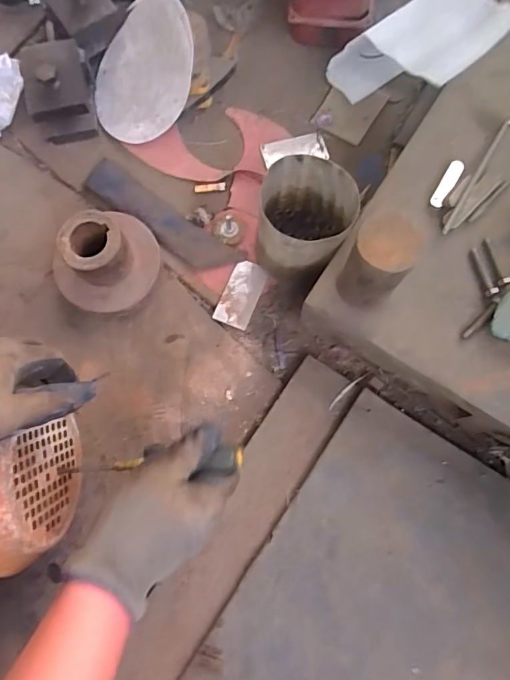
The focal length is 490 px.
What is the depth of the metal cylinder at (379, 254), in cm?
41.7
